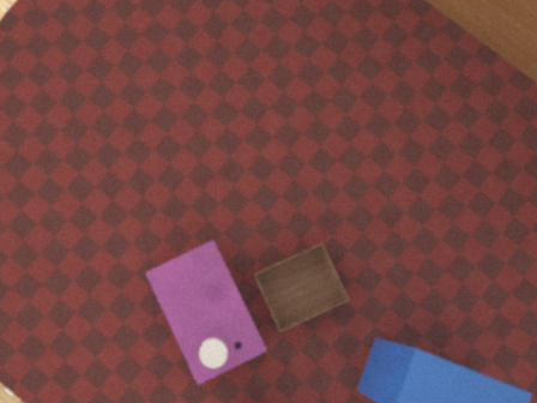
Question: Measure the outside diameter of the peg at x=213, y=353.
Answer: 3.2cm

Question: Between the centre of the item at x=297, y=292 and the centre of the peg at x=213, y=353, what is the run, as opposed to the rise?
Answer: 13.3cm

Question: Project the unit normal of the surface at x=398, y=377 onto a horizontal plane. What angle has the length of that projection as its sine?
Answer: 90°

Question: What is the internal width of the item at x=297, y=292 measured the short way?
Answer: 7.5cm

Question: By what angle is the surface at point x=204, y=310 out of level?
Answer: 0°

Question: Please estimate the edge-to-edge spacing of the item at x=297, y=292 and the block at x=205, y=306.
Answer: 2.5cm

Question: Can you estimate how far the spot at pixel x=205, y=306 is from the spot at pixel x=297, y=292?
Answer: 13.2cm

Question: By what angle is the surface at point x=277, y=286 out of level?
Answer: 0°

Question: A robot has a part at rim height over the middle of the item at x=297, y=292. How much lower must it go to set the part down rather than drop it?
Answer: 3.2cm

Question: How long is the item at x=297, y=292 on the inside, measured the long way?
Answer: 9.1cm

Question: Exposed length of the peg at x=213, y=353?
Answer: 4.5cm

